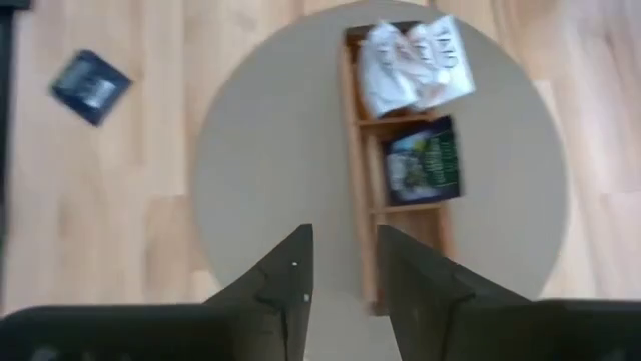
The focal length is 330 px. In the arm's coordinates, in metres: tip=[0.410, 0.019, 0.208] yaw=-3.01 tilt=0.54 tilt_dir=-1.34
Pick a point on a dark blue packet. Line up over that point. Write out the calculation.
Dark blue packet: at (90, 85)
Going straight down, the gripper lands at: (341, 241)
Offset right in the picture: about -0.274 m
Offset up in the picture: about 0.167 m
Picture right, in the arm's axes = (cos(yaw), sin(yaw)) = (cos(-3.01), sin(-3.01)) = (-0.991, -0.131)
Picture up, in the arm's axes = (-sin(yaw), cos(yaw)) = (0.131, -0.991)
Move = offset right * picture right + offset up * picture up = -0.274 * (-0.991, -0.131) + 0.167 * (0.131, -0.991) = (0.293, -0.130) m
New position = tip + move = (0.410, 0.019) + (0.293, -0.130) = (0.703, -0.111) m
Distance to move = sqrt(0.293^2 + (-0.130)^2) = 0.321 m
Lined up to begin with (within 0.02 m)? 0.321 >= 0.02, so no
